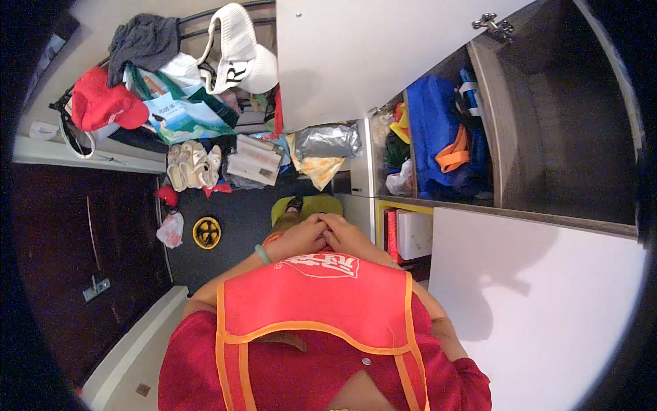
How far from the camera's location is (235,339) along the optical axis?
133mm

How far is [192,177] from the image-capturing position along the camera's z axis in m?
0.954

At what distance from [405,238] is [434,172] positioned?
275mm

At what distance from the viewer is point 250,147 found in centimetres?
103.8

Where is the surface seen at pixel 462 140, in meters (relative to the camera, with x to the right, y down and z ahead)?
(0.326, -0.141, 0.441)

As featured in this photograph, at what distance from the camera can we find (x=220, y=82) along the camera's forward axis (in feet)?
1.014

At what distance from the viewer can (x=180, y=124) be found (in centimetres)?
43.1

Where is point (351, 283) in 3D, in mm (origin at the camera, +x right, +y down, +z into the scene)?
(24, 103, 235)

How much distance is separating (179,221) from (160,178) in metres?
0.427

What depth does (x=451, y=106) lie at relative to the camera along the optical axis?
1.497 ft

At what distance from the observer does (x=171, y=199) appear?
136.8cm

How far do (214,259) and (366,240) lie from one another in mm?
1692

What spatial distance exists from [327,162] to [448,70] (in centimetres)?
77.5

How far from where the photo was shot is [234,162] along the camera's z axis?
1.028m

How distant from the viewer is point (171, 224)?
1.409 meters

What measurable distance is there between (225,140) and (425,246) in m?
1.080

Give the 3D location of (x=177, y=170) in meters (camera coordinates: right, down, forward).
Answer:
(-0.834, -0.139, 0.911)
